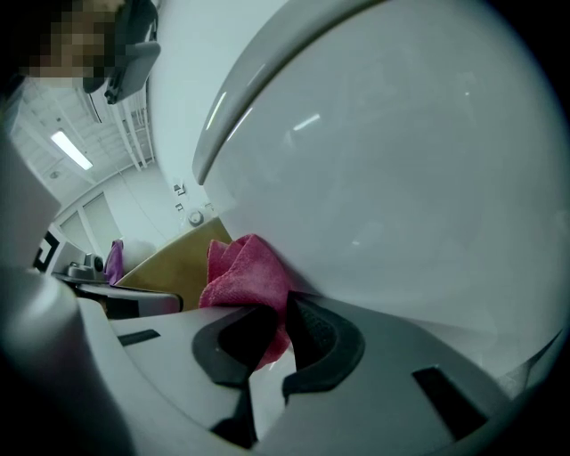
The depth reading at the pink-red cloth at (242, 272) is 10 centimeters.
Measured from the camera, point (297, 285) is 11 centimeters away.
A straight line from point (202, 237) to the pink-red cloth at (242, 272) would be 19 centimeters long.
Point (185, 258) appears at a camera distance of 22 centimeters.
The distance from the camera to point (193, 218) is 31 centimeters.
